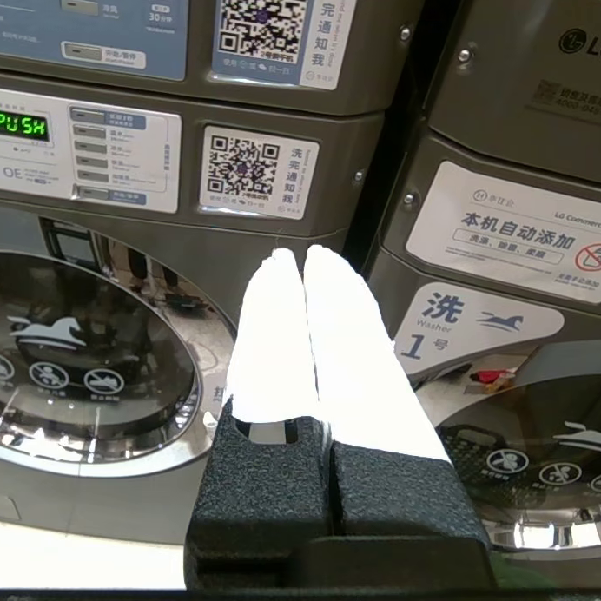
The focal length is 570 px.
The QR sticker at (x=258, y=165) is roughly 3.8 inches across.
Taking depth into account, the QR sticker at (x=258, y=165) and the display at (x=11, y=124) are 8.5 inches apart.
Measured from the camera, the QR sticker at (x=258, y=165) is 20.0 inches away.
